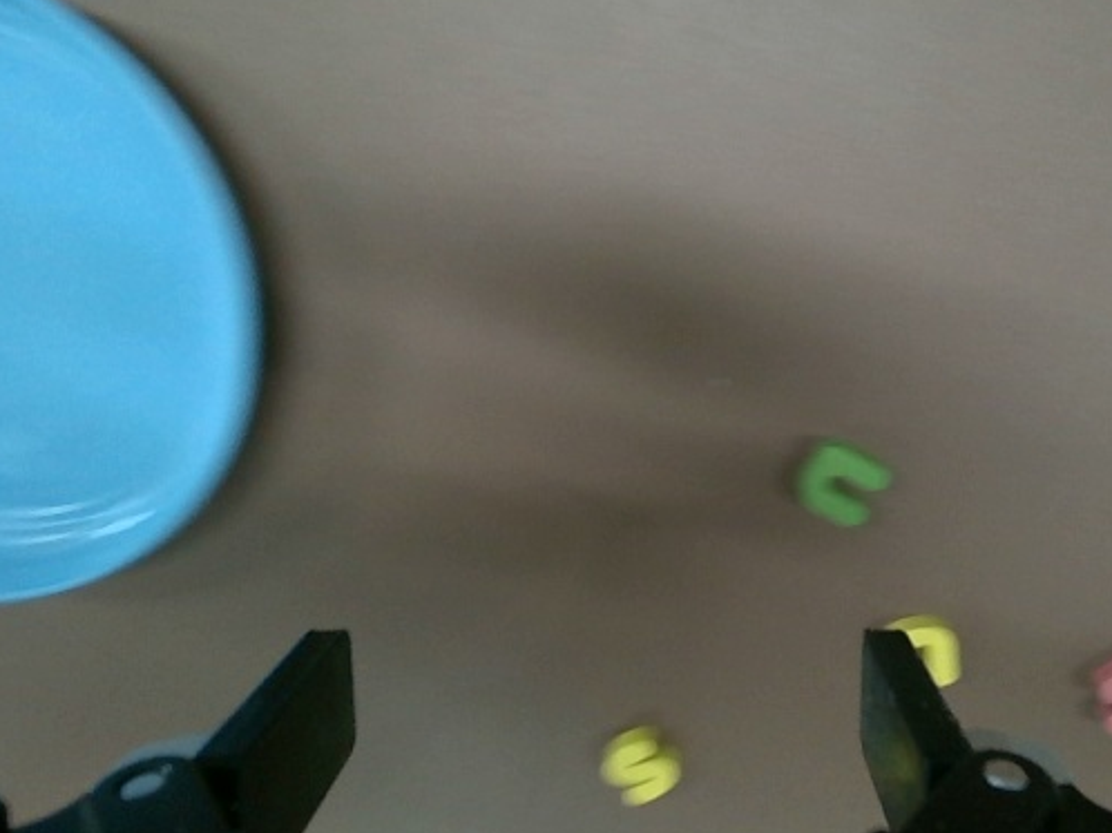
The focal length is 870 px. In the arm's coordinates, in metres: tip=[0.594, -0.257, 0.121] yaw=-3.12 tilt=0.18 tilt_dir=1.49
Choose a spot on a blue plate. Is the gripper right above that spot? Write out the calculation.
Blue plate: pixel (99, 264)
Where the gripper would land: (638, 408)
Error right in the picture: about -0.168 m
Error up in the picture: about 0.053 m
Picture right, in the arm's axes = (cos(yaw), sin(yaw)) = (cos(-3.12), sin(-3.12)) = (-1.000, -0.022)
Picture up, in the arm's axes = (-sin(yaw), cos(yaw)) = (0.022, -1.000)
Move = error right * picture right + error up * picture up = -0.168 * (-1.000, -0.022) + 0.053 * (0.022, -1.000) = (0.169, -0.049) m
New position = tip + move = (0.594, -0.257) + (0.169, -0.049) = (0.763, -0.306) m
Length of the move = sqrt(0.169^2 + (-0.049)^2) = 0.176 m
Lined up (within 0.02 m)? 0.176 >= 0.02, so no
